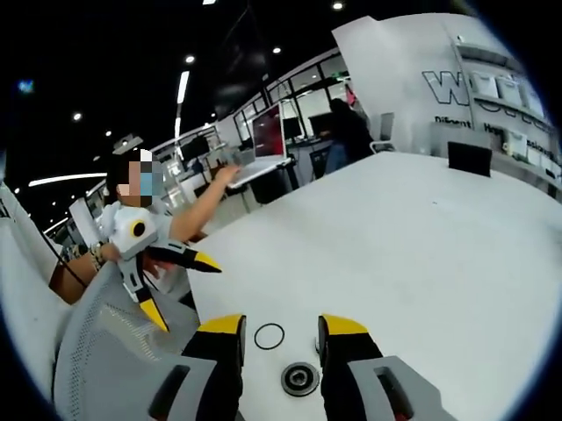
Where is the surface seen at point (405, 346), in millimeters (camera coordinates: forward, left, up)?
(149, -146, -147)

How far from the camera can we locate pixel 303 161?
6.913 feet

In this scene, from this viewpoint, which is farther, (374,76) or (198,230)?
(374,76)

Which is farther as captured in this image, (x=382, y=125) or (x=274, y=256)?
(x=382, y=125)

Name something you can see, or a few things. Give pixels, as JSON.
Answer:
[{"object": "ring", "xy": [268, 335]}]

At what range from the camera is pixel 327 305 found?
0.25 metres

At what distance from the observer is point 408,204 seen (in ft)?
1.33

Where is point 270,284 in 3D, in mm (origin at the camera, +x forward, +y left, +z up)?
(316, 21, -108)

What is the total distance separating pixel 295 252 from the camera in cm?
37.9

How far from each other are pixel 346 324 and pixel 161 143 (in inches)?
242.89

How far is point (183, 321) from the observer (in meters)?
0.27

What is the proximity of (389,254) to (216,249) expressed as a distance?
0.42 metres

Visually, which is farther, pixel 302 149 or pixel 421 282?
pixel 302 149

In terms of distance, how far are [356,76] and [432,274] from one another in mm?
2693

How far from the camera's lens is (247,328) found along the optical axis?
24.4 centimetres

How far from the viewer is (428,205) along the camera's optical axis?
37.4 centimetres

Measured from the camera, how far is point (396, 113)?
65.97 inches

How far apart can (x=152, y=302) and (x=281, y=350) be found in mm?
179
